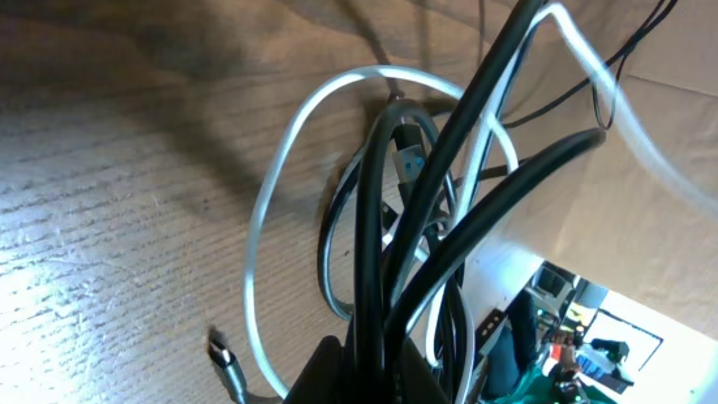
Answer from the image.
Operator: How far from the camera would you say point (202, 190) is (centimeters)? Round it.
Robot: 12 cm
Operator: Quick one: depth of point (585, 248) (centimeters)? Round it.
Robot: 88 cm
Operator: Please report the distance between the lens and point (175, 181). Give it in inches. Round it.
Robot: 5 in
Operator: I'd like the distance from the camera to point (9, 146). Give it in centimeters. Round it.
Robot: 8 cm
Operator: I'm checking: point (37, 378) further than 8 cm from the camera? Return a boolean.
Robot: true
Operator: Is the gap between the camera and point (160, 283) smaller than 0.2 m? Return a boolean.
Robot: true
